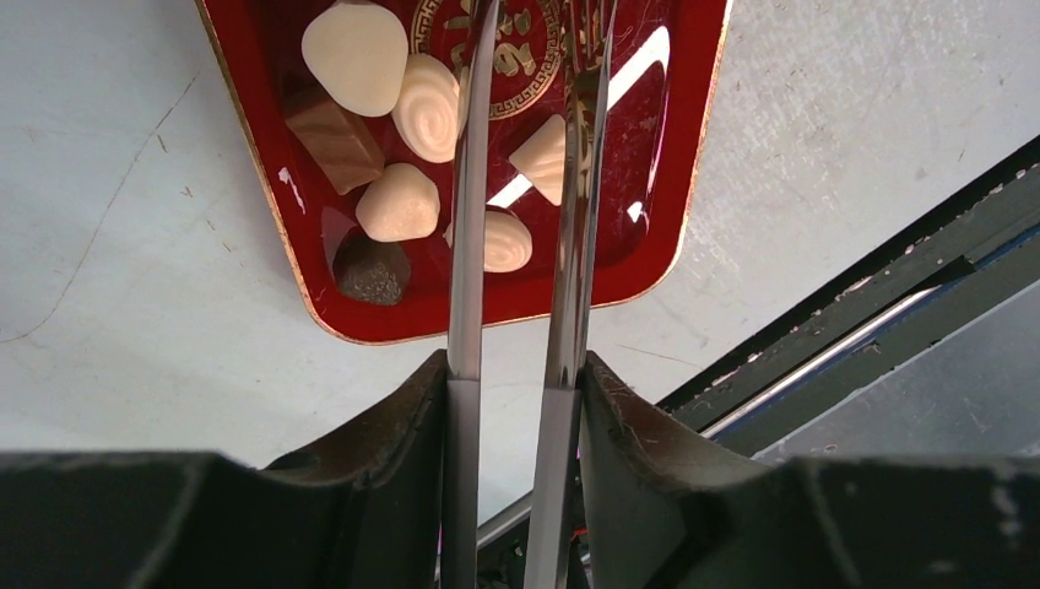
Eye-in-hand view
Suppose the cream-white wedge and the brown block at (334, 138) trade spots. Would the cream-white wedge then be the one farther right in the image?
A) yes
B) no
B

For a person standing where the camera is and facing the same way, which hand, right or left, is nearer to the brown block at (334, 138)?
A) left
B) right
A

